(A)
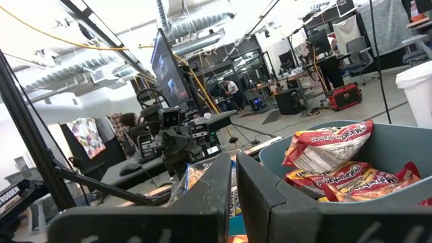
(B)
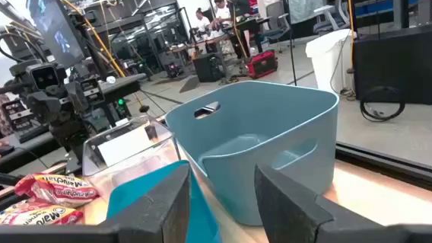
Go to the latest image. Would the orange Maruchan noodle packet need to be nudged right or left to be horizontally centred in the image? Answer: right
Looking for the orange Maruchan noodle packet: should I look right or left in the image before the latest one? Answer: right
